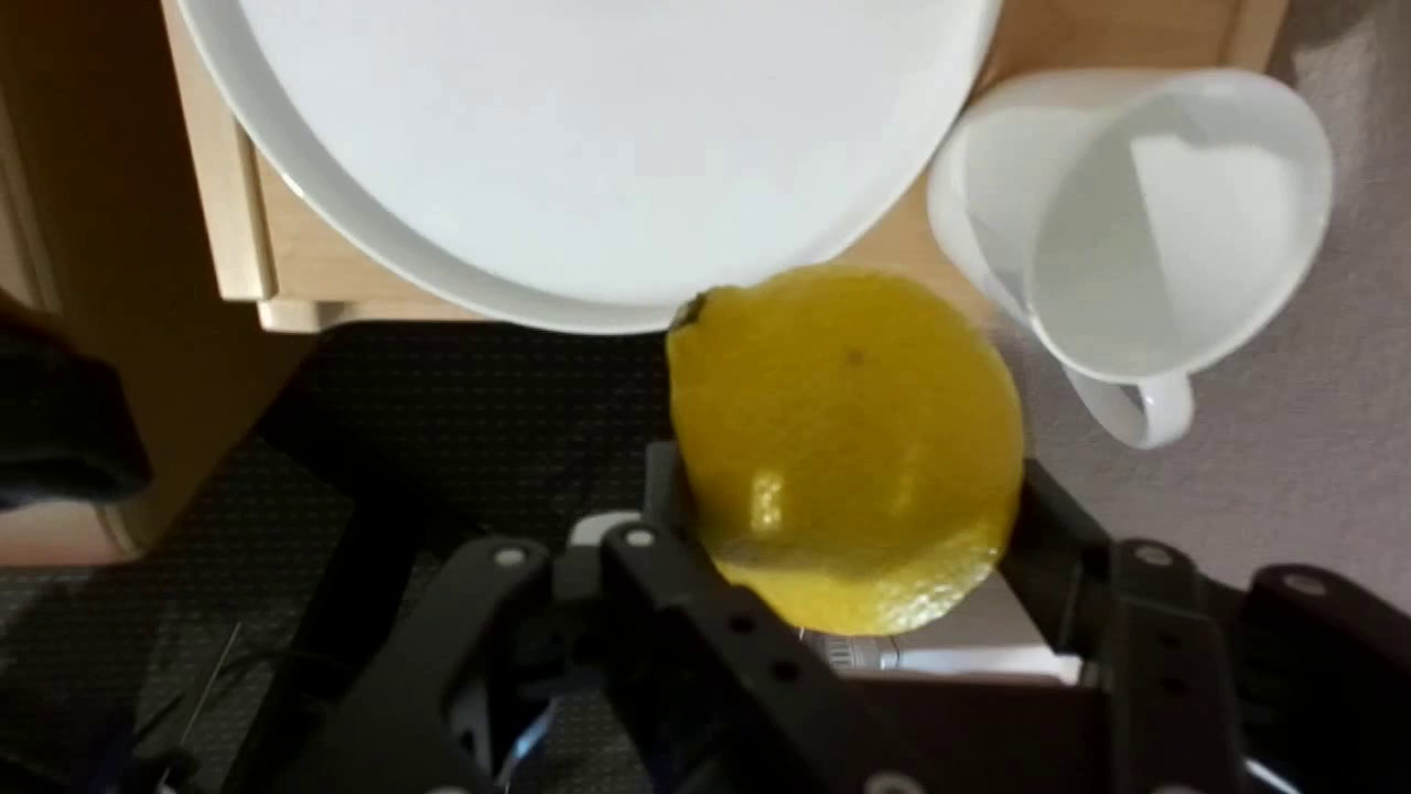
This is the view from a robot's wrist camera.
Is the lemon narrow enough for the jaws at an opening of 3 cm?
no
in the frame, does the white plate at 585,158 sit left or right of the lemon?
left
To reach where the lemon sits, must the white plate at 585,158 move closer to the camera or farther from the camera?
closer
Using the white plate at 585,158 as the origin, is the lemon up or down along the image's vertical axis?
down
